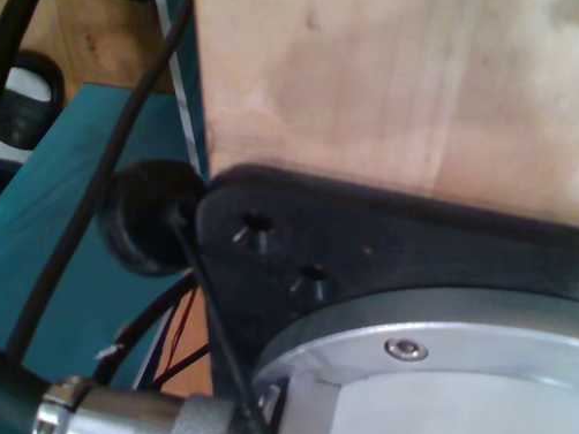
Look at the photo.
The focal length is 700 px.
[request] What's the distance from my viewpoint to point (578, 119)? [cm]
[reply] about 10.8 cm
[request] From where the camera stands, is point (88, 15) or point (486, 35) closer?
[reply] point (486, 35)
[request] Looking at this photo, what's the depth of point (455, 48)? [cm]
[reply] about 10.5 cm
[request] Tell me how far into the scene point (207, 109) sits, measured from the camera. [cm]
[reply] about 12.6 cm
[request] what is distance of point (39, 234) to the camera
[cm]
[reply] about 107.3 cm
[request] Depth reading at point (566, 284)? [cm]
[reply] about 12.6 cm
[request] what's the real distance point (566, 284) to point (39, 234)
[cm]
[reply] about 104.0 cm
